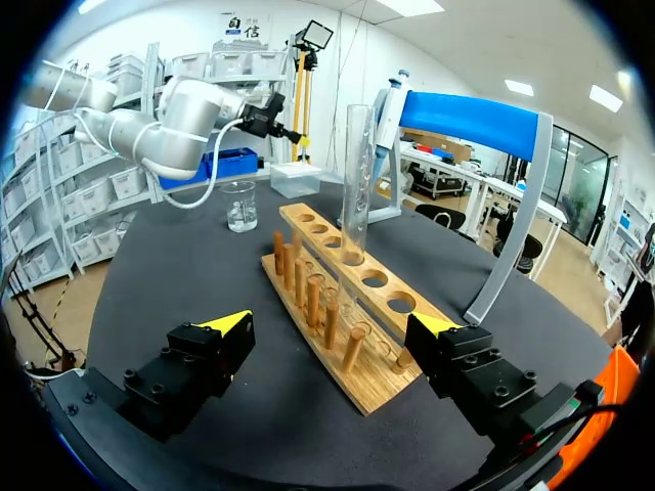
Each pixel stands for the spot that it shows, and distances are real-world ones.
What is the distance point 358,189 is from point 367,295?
0.075 metres

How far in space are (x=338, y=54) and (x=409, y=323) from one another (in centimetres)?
292.7

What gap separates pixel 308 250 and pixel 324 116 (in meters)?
2.425

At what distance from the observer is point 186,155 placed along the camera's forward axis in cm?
27.8

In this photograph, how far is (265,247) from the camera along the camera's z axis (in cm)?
34.6

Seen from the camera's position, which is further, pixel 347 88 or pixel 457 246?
pixel 347 88

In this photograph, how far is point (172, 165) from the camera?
0.266 m

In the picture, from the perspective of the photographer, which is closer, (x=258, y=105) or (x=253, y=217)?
(x=253, y=217)

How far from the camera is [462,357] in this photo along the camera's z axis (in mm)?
62

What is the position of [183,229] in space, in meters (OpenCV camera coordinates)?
(-0.312, -0.020, 0.377)

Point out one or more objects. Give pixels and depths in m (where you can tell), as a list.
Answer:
- rack (338, 297)
- tube (358, 173): 0.142 m

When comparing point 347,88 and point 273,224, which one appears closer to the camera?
point 273,224

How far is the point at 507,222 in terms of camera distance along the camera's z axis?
218.7cm

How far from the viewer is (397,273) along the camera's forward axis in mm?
305

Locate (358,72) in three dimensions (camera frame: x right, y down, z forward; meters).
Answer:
(0.349, -2.168, 2.179)

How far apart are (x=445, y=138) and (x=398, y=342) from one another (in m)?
4.298

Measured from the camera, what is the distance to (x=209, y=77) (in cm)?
116.5

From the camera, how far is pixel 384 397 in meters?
0.139
